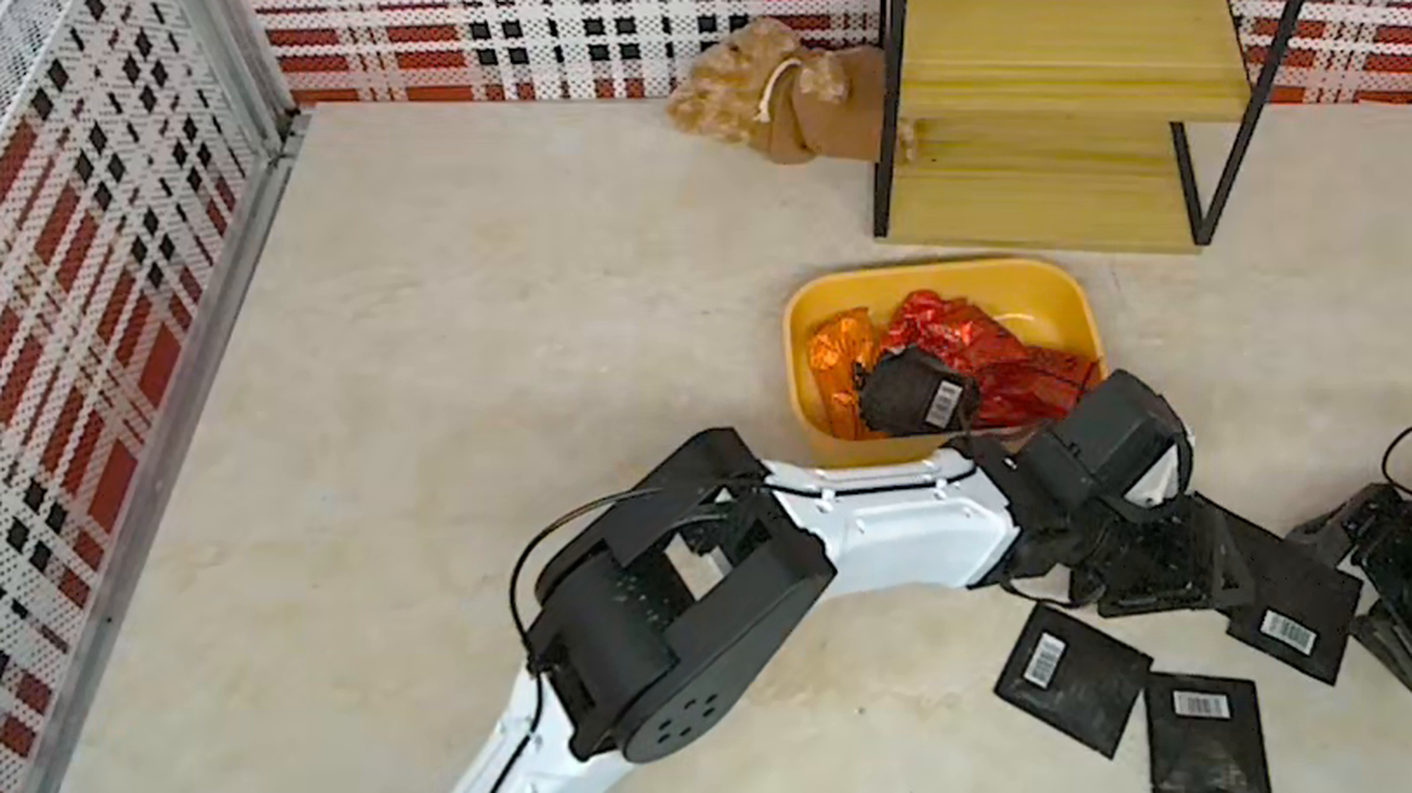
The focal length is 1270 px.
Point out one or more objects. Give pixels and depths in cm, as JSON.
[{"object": "brown plush toy", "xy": [798, 103], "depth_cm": 111.1}]
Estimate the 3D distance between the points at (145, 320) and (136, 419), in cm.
8.4
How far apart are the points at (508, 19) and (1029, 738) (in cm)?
78.8
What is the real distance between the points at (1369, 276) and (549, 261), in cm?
72.2
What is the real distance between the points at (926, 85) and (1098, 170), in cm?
24.0
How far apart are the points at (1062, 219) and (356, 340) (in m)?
0.62
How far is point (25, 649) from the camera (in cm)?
90.0
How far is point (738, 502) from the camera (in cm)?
59.8
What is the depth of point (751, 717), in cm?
86.8
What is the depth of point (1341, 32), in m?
1.22
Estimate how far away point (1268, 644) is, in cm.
90.2
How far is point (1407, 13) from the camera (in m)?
1.20
